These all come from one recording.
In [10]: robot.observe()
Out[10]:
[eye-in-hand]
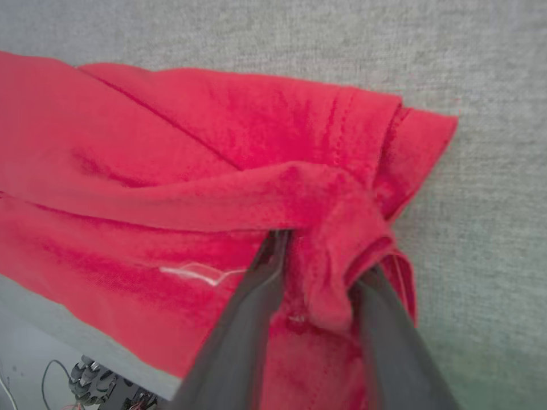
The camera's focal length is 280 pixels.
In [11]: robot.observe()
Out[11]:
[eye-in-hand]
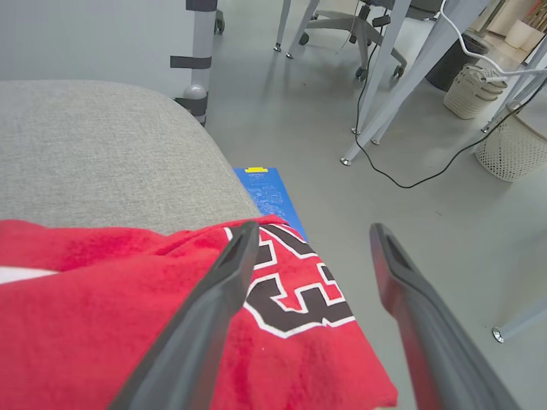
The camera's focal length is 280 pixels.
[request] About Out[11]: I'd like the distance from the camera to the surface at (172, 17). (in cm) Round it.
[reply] 42 cm
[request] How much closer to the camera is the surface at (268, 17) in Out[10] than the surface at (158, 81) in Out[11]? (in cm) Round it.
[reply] 40 cm
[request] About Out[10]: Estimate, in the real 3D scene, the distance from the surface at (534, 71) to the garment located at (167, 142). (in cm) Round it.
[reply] 12 cm
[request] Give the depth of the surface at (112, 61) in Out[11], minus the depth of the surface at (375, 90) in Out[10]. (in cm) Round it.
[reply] 35 cm
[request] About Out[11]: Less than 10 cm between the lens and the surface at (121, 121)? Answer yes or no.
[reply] no
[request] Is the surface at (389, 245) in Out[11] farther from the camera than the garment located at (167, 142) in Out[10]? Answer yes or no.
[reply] no
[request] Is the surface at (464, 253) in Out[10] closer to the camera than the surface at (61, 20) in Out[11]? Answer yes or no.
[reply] yes
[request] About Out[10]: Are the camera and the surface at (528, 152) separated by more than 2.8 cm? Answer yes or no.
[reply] yes
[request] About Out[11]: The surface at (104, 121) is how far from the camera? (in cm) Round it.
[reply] 27 cm
